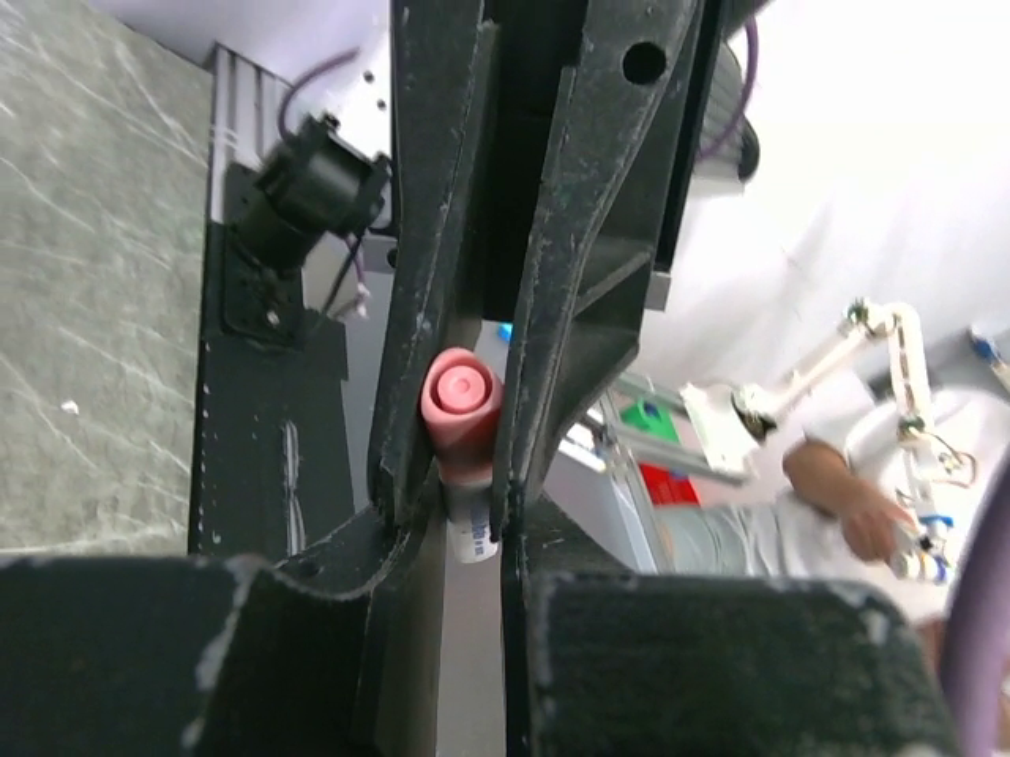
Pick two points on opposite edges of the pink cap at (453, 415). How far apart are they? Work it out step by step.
Real size ≈ 1.1 cm
Edges: (422, 415), (499, 415)
Apparent size = 499 - 422 = 77 px
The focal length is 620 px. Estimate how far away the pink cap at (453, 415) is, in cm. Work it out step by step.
Distance from the camera = focal length × real size / apparent size = 620 × 1.1 / 77 = 8.9 cm
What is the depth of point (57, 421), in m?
0.362
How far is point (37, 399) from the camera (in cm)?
36.1
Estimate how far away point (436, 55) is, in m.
0.105
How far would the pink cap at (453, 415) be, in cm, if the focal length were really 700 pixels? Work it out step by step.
Distance from the camera = focal length × real size / apparent size = 700 × 1.1 / 77 = 10.0 cm
